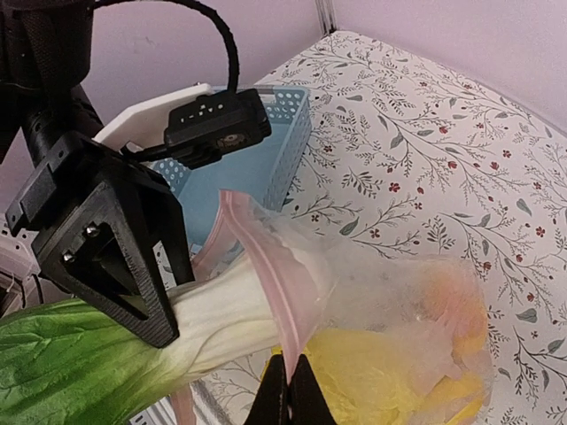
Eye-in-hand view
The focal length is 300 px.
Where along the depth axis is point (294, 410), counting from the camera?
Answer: Approximately 6.2 cm
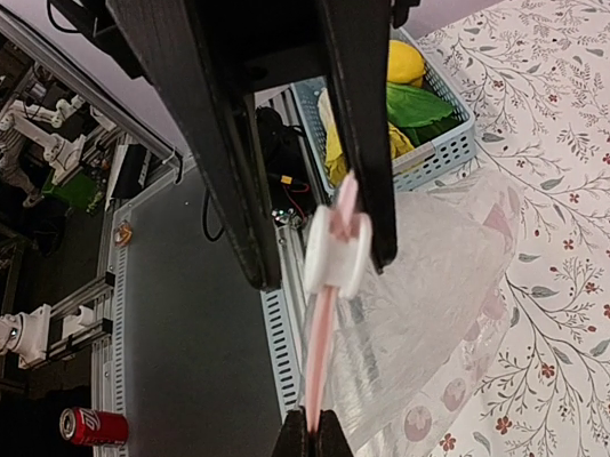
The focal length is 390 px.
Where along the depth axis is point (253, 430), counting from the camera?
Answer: Approximately 47.7 cm
